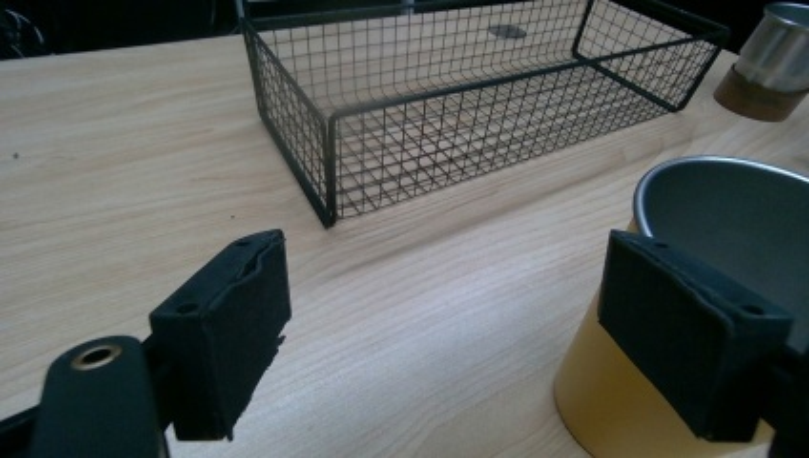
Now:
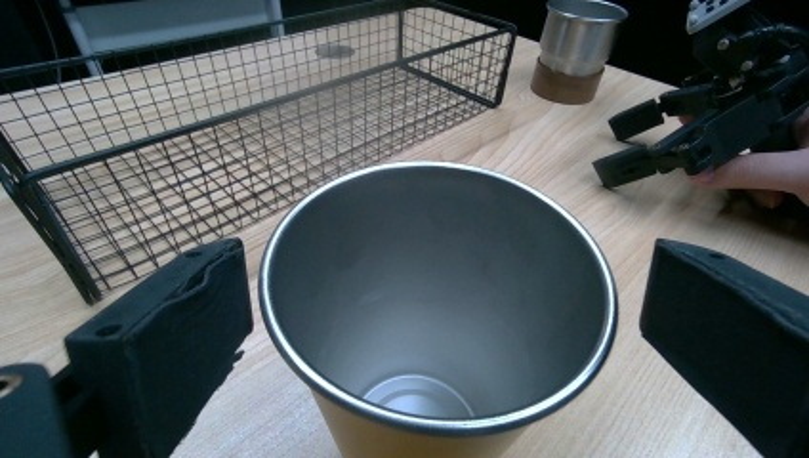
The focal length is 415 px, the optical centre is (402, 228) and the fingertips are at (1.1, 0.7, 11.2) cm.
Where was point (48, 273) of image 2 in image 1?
[289, 195]
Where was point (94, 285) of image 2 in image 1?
[335, 212]
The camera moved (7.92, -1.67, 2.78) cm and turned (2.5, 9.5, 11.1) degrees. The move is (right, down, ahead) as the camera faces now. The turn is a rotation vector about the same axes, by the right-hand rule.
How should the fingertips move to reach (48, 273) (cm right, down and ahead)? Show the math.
In image 1: (289, 195)
Lens distortion: small
Without the rotation = (289, 195) rotated by (-2.5, -9.5, -11.1) degrees = (209, 242)
Parallax in x = 209 - 48 = 161 px
Pixels from centre = 209 - 402 = -193 px
Depth = (focal length * move right - pixels from centre * move ahead) / parallax = (415 * 7.92 - (-193) * 2.78) / 161 = (3286.8 - (-536.54)) / 161 = 3823.34 / 161 = 23.7 cm
Right of the camera: about -20.5 cm
Down from the camera: about 2.7 cm
Offset = (right, down, depth) - fingertips = (-20.5, 2.7, 23.7) - (1.1, 0.7, 11.2) = (-21.6, 2.0, 12.5) cm
Between the fingers? no
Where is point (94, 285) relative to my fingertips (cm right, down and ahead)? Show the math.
In image 1: (335, 212)
Lens distortion: small
Without the rotation = (335, 212) rotated by (-2.5, -9.5, -11.1) degrees = (262, 250)
Parallax in x = 262 - 94 = 168 px
Pixels from centre = 262 - 402 = -140 px
Depth = (focal length * move right - pixels from centre * move ahead) / parallax = (415 * 7.92 - (-140) * 2.78) / 168 = (3286.8 - (-389.2)) / 168 = 3676 / 168 = 21.9 cm
Right of the camera: about -16.5 cm
Down from the camera: about 3.1 cm
Offset = (right, down, depth) - fingertips = (-16.5, 3.1, 21.9) - (1.1, 0.7, 11.2) = (-17.6, 2.4, 10.7) cm
Between the fingers? no
